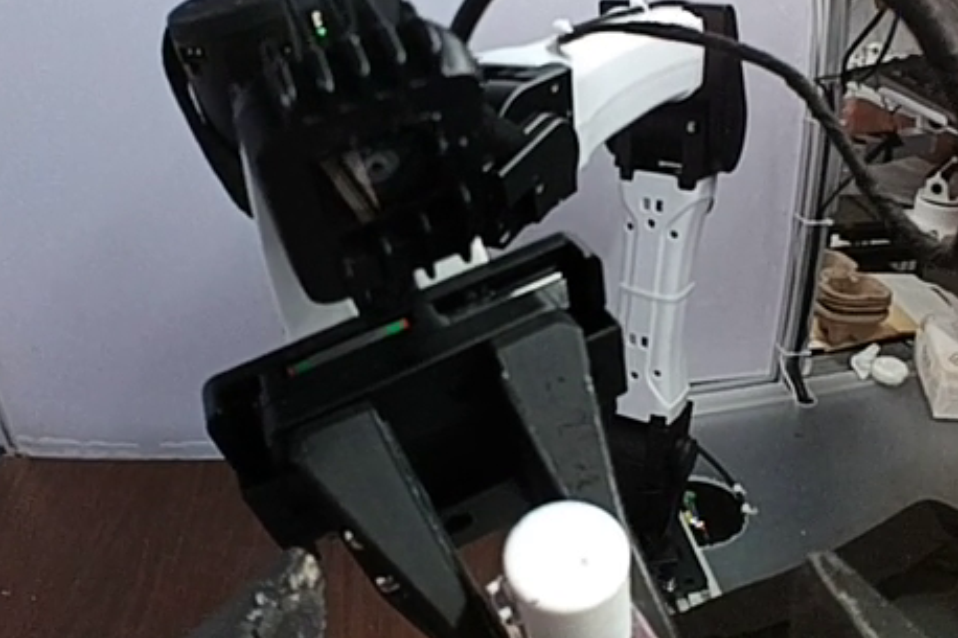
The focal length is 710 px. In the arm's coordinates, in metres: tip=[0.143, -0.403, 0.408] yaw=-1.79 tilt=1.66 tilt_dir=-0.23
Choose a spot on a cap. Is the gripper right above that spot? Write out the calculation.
Cap: pixel (567, 582)
Where the gripper would land: (560, 595)
Offset right in the image ≈ 0.000 m
Offset up in the image ≈ -0.011 m
Image right, in the arm's axes = (cos(yaw), sin(yaw)) = (cos(-1.79), sin(-1.79)) = (-0.217, -0.976)
Image up, in the arm's axes = (-sin(yaw), cos(yaw)) = (0.976, -0.217)
Move = offset right · image right + offset up · image up = 0.000 · (-0.217, -0.976) + (-0.011) · (0.976, -0.217) = (-0.011, 0.002) m
Goal = tip + move = (0.143, -0.403) + (-0.011, 0.002) = (0.132, -0.401) m
Distance to move = √((-0.011)² + 0.002²) = 0.011 m
Lined up (within 0.02 m)? 0.011 < 0.02, so yes
